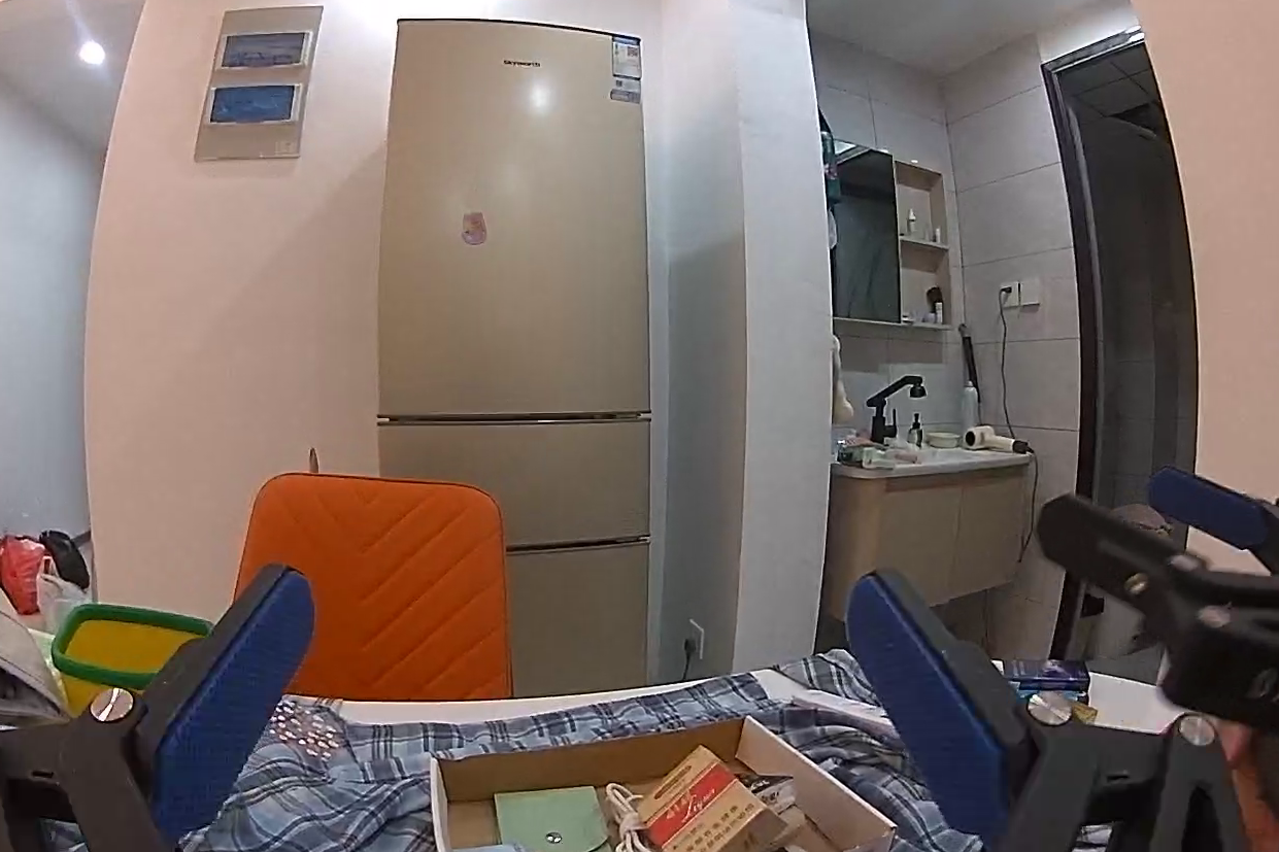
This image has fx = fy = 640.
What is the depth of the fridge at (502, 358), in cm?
121.8
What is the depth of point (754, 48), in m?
1.386
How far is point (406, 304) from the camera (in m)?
1.126
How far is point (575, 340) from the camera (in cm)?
120.1
